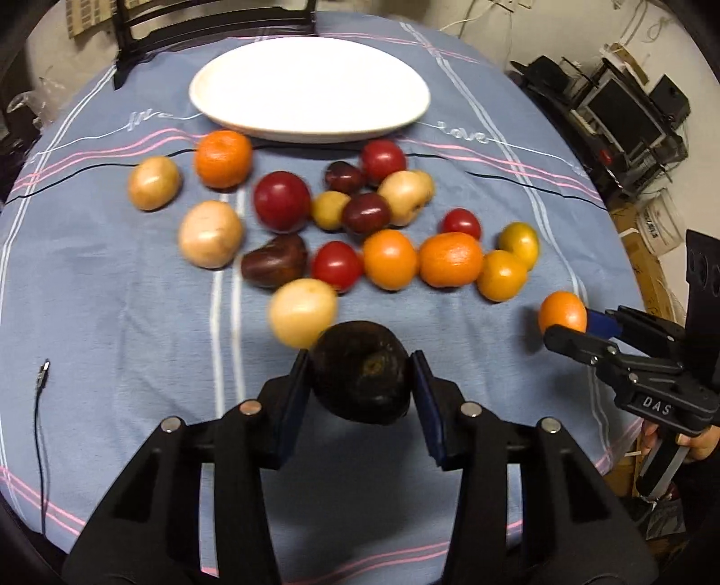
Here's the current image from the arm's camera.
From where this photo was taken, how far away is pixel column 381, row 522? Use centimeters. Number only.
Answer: 11.8
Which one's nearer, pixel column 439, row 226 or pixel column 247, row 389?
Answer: pixel column 247, row 389
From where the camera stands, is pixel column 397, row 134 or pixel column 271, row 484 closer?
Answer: pixel column 271, row 484
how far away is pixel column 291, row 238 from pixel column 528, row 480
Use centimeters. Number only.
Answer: 15.4
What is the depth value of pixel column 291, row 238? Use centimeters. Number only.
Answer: 14.9
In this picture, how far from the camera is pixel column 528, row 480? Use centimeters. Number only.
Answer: 5.4
